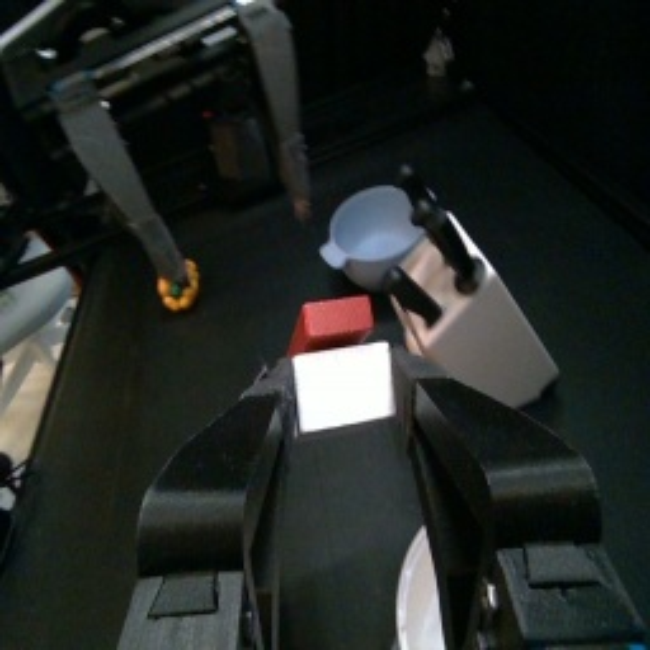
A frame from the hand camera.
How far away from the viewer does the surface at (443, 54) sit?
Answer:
82.0 cm
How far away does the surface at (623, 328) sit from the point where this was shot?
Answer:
40.2 cm
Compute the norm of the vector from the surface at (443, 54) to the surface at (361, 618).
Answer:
81.2 cm
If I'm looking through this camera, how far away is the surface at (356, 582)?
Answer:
31.2 cm
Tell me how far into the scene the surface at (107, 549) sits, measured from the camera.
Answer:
37.6 cm
